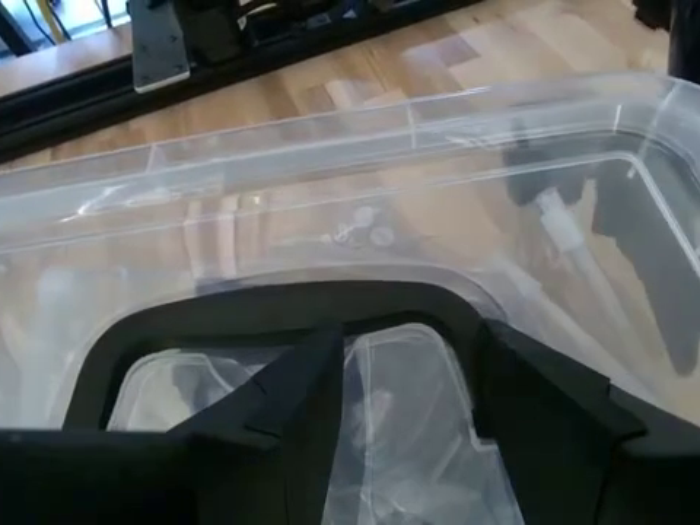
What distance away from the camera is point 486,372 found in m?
0.10

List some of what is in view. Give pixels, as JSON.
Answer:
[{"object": "black handle", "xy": [280, 304]}]

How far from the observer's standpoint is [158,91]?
376 mm

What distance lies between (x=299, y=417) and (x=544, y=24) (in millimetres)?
399

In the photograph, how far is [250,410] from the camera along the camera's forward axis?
0.219 feet

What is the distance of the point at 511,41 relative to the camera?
362 mm

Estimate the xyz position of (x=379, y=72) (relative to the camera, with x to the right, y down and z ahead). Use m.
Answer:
(0.023, -0.148, 0.367)

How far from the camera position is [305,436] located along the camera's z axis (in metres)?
0.07

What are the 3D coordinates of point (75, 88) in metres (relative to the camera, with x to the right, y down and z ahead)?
(-0.231, -0.146, 0.397)

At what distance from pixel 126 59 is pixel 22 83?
0.333ft

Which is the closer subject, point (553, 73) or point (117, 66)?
point (553, 73)

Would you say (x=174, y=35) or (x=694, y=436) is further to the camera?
(x=174, y=35)

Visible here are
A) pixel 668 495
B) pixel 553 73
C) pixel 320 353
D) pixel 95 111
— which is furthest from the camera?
pixel 95 111

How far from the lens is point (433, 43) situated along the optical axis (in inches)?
14.81

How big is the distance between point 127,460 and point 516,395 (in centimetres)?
6.7

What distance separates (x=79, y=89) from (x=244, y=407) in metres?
0.42

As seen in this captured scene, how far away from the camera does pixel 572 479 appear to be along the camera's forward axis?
0.214 feet

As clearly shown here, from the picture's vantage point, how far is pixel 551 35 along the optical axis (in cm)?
35.8
